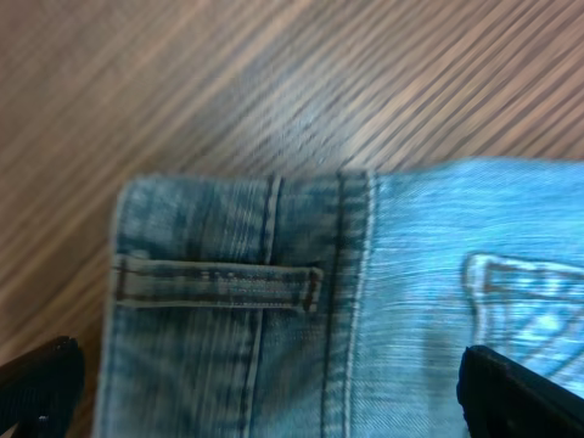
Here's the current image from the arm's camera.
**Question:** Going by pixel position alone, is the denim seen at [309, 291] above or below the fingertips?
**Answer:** above

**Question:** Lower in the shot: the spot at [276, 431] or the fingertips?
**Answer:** the spot at [276, 431]

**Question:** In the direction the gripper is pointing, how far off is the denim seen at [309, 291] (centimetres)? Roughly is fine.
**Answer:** 2 cm

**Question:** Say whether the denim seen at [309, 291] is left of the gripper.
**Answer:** no

